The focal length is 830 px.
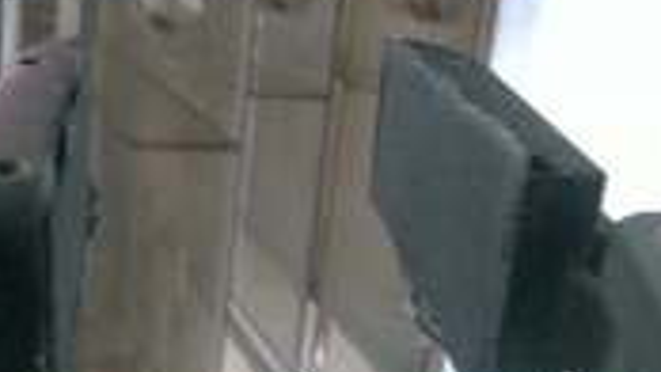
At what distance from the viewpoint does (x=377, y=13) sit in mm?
178

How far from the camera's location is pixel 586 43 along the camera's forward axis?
0.168 m

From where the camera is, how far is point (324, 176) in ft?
0.606

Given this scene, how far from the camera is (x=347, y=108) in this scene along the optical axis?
0.596ft

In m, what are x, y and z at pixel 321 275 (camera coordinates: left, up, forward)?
(0.003, -0.020, 0.191)

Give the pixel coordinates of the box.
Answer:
(260, 20)

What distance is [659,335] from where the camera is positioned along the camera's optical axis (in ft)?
0.233

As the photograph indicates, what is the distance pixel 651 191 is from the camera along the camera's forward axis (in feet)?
0.513

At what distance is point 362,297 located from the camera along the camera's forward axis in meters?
0.197

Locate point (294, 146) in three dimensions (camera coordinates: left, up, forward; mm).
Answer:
(8, 9, 180)

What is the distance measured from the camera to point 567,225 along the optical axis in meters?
0.084
